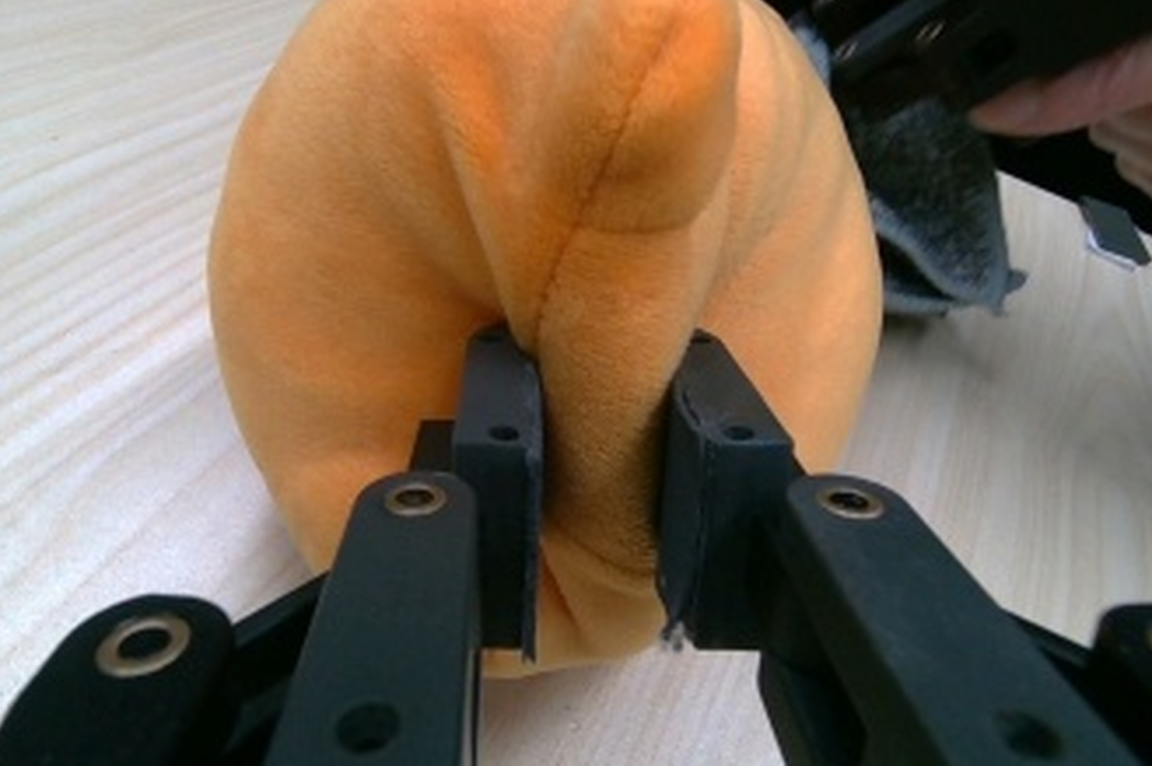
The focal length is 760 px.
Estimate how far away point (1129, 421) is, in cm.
24.7
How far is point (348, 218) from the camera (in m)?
0.091
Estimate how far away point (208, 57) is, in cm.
29.3
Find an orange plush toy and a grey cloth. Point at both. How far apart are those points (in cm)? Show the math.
Orange plush toy: pixel (544, 152), depth ≈ 7.8 cm
Grey cloth: pixel (926, 159), depth ≈ 20.8 cm
Offset in the image plane ≈ 11.3 cm
Depth offset = 20.8 - 7.8 = 13.0 cm
Straight-line distance = √(offset in the image plane² + depth offset²) = √(11.3² + 13.0²) = 17.2 cm
